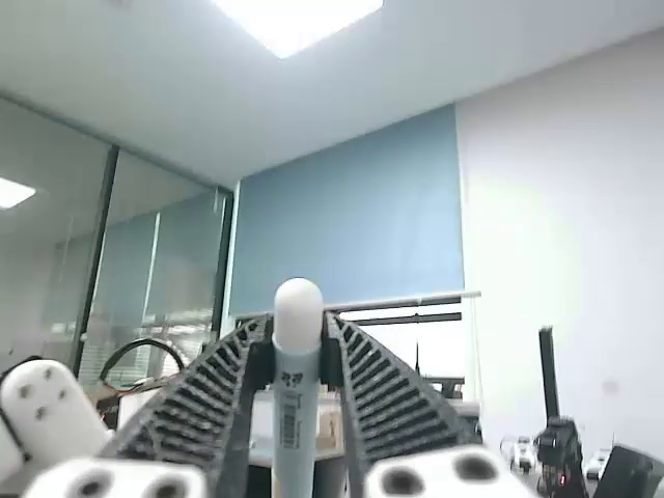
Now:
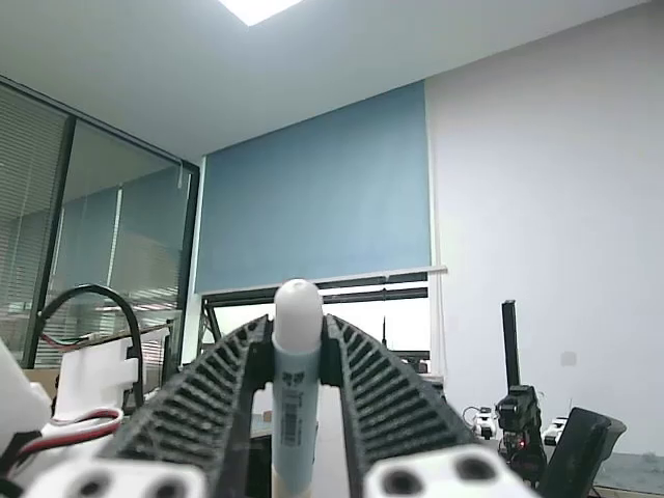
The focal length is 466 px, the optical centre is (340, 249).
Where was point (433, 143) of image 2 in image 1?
[464, 166]
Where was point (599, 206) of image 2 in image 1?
[638, 230]
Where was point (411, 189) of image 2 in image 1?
[442, 212]
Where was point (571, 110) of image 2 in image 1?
[606, 131]
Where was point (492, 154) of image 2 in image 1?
[525, 176]
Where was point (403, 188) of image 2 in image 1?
[434, 210]
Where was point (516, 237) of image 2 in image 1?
[552, 260]
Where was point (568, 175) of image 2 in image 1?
[605, 198]
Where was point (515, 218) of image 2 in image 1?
[550, 241]
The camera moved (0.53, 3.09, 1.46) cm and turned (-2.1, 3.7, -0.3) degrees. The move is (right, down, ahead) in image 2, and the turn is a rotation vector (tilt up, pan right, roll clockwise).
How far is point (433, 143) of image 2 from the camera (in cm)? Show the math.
Match in image 1: (464, 166)
Lens distortion: small
Without the rotation = (464, 166) rotated by (2.1, -3.7, 0.3) degrees = (434, 150)
Parallax in y = 150 - 143 = 7 px, too small to triangulate
Estimated depth ~ 236.9 cm
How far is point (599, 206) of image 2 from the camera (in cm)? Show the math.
Match in image 1: (638, 230)
Lens distortion: small
Without the rotation = (638, 230) rotated by (2.1, -3.7, 0.3) degrees = (598, 215)
Parallax in y = 215 - 206 = 9 px, too small to triangulate
Estimated depth ~ 186.3 cm
